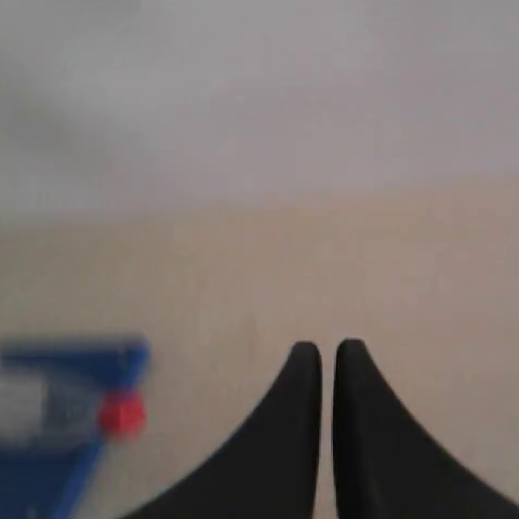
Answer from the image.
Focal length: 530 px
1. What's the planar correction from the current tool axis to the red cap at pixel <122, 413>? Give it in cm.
Left 16.7 centimeters, then down 22.0 centimeters.
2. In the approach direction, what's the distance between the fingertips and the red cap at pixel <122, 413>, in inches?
~10.5 inches.
